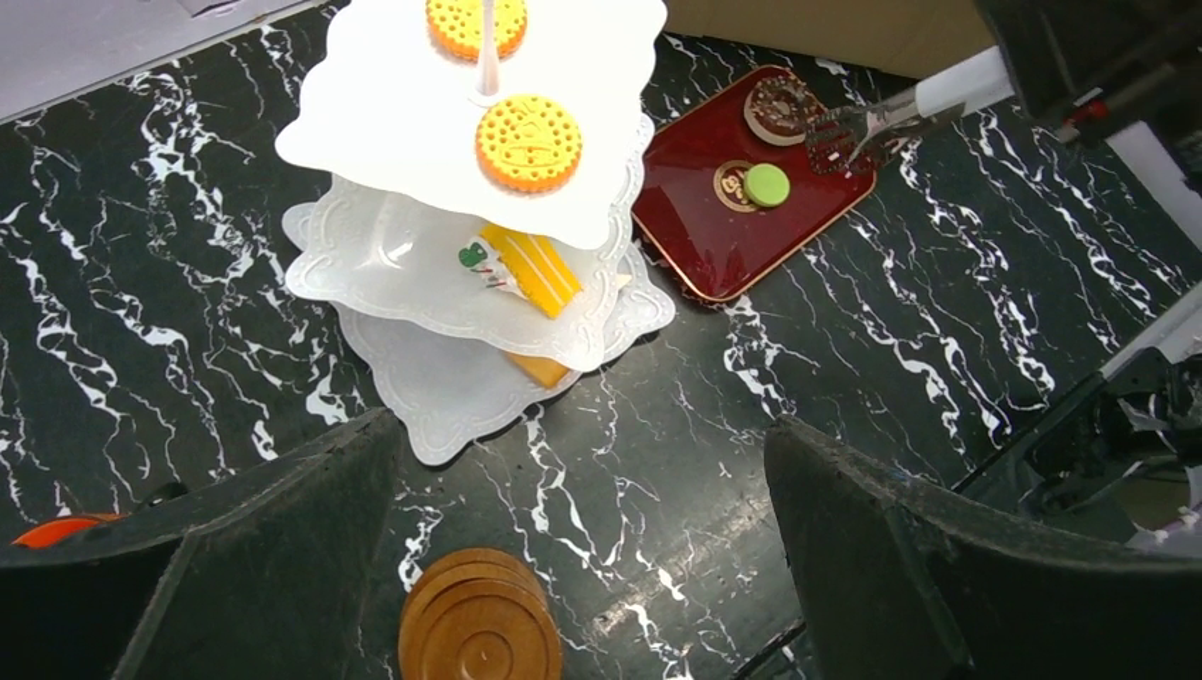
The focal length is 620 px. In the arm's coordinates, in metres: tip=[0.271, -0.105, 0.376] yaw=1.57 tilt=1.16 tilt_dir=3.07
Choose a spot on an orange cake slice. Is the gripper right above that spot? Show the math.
Orange cake slice: pixel (532, 269)
Spot straight below the gripper: (509, 489)
Offset right in the picture ~ 0.002 m
Offset up in the picture ~ 0.124 m
Picture right, in the arm's axes = (cos(yaw), sin(yaw)) = (cos(1.57), sin(1.57)) = (0.001, 1.000)
Picture up, in the arm's axes = (-sin(yaw), cos(yaw)) = (-1.000, 0.001)
Move = offset right * picture right + offset up * picture up = 0.002 * (0.001, 1.000) + 0.124 * (-1.000, 0.001) = (-0.124, 0.002) m
Target = tip + move = (0.271, -0.105) + (-0.124, 0.002) = (0.147, -0.103) m
Distance to move = sqrt((-0.124)**2 + 0.002**2) = 0.124 m
Lined up (within 0.02 m)? 0.124 >= 0.02, so no
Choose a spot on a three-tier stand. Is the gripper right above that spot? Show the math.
Three-tier stand: pixel (355, 128)
Spot straight below the gripper: (509, 489)
Offset right in the picture ~ -0.085 m
Offset up in the picture ~ 0.140 m
Picture right, in the arm's axes = (cos(yaw), sin(yaw)) = (cos(1.57), sin(1.57)) = (0.001, 1.000)
Picture up, in the arm's axes = (-sin(yaw), cos(yaw)) = (-1.000, 0.001)
Move = offset right * picture right + offset up * picture up = -0.085 * (0.001, 1.000) + 0.140 * (-1.000, 0.001) = (-0.140, -0.085) m
Target = tip + move = (0.271, -0.105) + (-0.140, -0.085) = (0.131, -0.190) m
Distance to move = sqrt((-0.140)**2 + (-0.085)**2) = 0.164 m
Lined up (within 0.02 m)? 0.164 >= 0.02, so no
